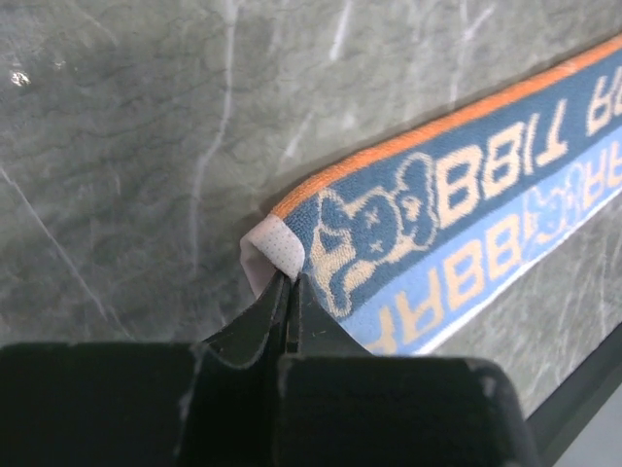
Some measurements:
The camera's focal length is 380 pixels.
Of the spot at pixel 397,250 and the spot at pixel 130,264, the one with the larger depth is the spot at pixel 397,250.
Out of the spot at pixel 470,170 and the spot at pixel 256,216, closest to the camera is the spot at pixel 256,216.
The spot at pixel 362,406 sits 31 mm from the camera.
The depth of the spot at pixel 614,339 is 448 mm.
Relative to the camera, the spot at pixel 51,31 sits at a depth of 107 mm.
